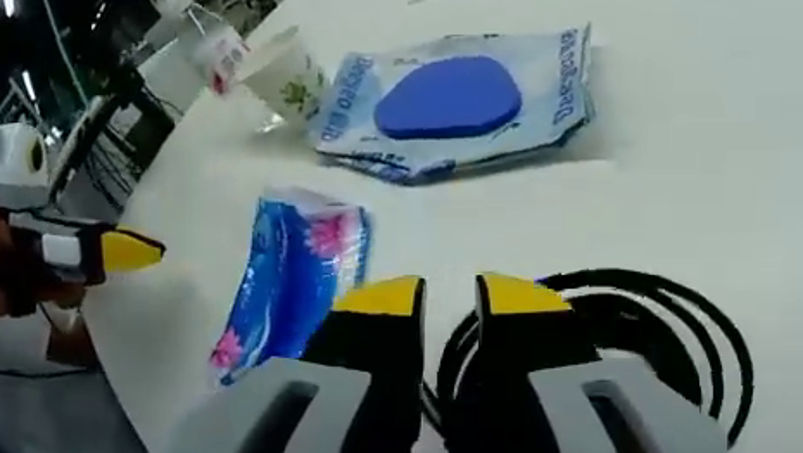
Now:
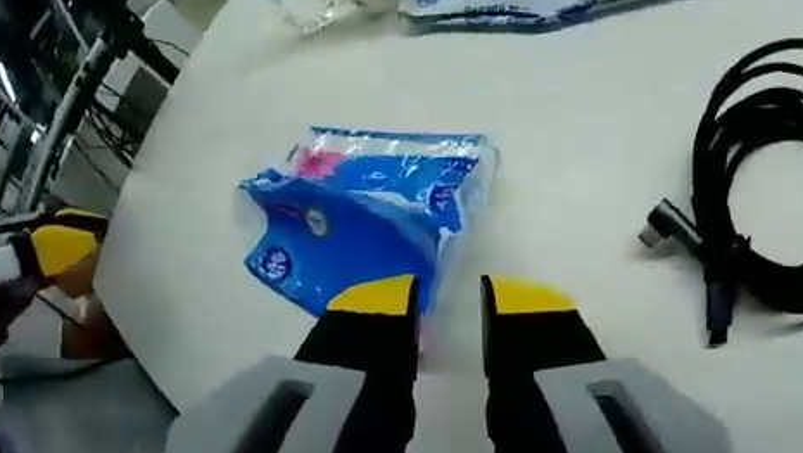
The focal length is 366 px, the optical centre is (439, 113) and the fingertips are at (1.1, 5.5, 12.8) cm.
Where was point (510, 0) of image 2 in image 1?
[393, 147]
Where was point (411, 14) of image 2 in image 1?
[315, 148]
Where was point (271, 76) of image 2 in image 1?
[224, 170]
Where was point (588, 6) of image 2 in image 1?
[449, 167]
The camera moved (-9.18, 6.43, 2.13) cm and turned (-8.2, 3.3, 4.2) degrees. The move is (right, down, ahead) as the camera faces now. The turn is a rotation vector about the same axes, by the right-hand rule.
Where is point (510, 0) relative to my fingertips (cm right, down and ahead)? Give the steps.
Same point in image 1: (393, 147)
Lens distortion: small
With the camera's turn undone = (393, 147) rotated by (8.2, -3.3, -4.2) degrees = (372, 99)
Parallax in x = 372 - 510 = -138 px
Pixels from centre = 372 - 439 = -67 px
Depth = (focal length × move right - pixels from centre × move ahead) / parallax = (366 × (-9.18) - (-67) × 2.13) / (-138) = (-3359.88 - (-142.71)) / (-138) = -3217.17 / (-138) = 23.3 cm
Right of the camera ≈ 4.7 cm
Down from the camera ≈ -7.5 cm
Offset = (right, down, depth) - fingertips = (4.7, -7.5, 23.3) - (1.1, 5.5, 12.8) = (3.6, -13.0, 10.5) cm
If I closed now, would that point be between the fingertips? no
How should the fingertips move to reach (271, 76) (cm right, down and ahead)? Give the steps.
Same point in image 1: (224, 170)
Lens distortion: too large to triangulate
Depth ≈ 31.5 cm
Right of the camera ≈ -15.7 cm
Down from the camera ≈ -3.4 cm
Offset = (right, down, depth) - fingertips = (-15.7, -3.4, 31.5) - (1.1, 5.5, 12.8) = (-16.8, -8.9, 18.7) cm
If I closed now, would that point be between the fingertips? no
